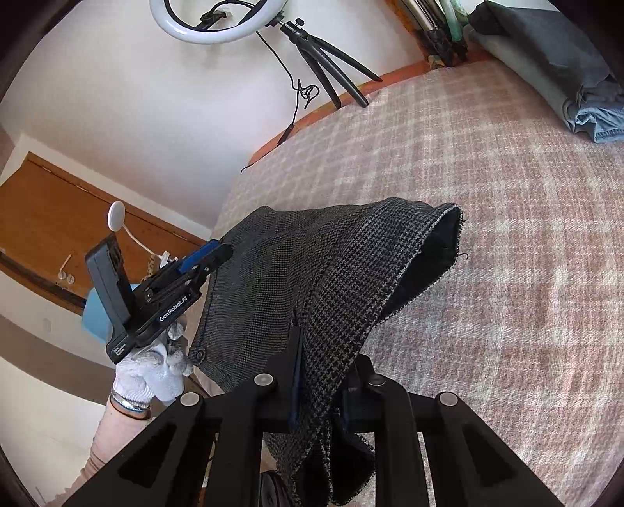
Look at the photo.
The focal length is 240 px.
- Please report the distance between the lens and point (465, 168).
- ~16.8 cm
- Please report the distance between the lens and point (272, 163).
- ~49.1 cm
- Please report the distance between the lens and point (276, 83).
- ~41.2 cm
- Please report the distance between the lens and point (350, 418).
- ~6.3 cm
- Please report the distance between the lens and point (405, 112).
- ~24.9 cm
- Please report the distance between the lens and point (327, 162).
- ~32.6 cm
